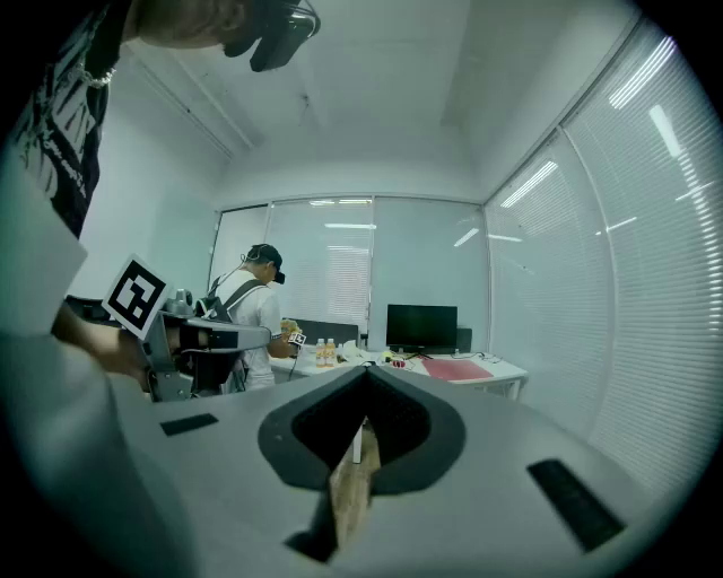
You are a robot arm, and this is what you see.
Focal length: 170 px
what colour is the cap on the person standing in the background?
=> the cap is black.
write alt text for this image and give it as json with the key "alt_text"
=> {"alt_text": "fisheye view over a gripper's dark jaws, with two people wearing headsets in a bright room with a desk and blinds"}
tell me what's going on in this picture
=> it's a fisheye view from a gripper in a white room with window blinds, where one person leans in close at the left and another wearing a headset and backpack straps stands by a desk with a screen and bottles.
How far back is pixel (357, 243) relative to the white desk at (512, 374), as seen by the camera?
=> 54.6 cm
